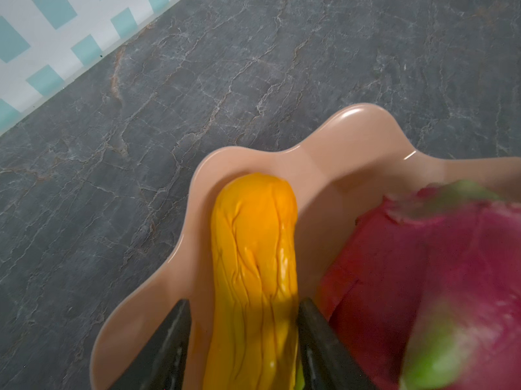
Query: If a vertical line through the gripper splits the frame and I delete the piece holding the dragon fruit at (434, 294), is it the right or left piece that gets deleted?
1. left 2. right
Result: 2
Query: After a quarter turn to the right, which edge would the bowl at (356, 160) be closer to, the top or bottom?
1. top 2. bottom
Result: 2
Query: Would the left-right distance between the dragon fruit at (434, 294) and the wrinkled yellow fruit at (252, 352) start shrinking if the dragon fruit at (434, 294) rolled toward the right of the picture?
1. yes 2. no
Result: 2
